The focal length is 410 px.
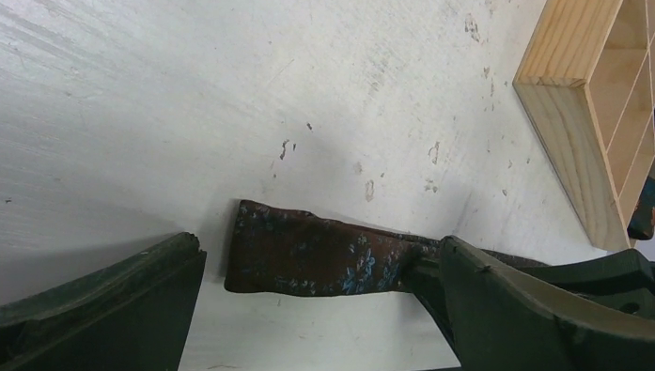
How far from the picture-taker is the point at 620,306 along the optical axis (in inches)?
7.17

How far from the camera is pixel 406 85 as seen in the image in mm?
220

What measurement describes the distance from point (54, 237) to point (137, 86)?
52 millimetres

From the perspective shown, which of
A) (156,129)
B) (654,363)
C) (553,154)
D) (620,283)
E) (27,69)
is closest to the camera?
(654,363)

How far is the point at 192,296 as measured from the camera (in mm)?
139

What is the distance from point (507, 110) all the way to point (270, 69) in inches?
8.59

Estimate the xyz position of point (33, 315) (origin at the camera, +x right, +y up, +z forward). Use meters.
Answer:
(-0.054, -0.024, 0.073)

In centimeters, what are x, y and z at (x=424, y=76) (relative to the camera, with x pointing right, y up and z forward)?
(5.4, 6.1, 22.8)

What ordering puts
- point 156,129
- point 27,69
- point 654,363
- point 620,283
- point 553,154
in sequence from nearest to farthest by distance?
point 654,363 → point 27,69 → point 156,129 → point 620,283 → point 553,154

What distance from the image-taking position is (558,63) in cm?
28.6

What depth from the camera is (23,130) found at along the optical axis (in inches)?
4.39

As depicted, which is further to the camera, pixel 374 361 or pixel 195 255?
pixel 374 361

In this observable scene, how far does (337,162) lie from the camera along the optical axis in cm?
19.7

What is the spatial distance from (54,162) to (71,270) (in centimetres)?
3.5

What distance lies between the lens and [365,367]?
0.837ft

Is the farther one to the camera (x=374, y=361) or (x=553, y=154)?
(x=553, y=154)

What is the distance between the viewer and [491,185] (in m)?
0.320

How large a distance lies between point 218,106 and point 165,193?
1.44 inches

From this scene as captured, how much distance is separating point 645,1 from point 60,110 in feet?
1.336

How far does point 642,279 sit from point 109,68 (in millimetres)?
247

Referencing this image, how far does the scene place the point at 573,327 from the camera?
0.216ft

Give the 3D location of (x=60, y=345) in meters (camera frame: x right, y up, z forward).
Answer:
(-0.049, -0.029, 0.073)

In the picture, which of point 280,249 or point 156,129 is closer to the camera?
point 156,129
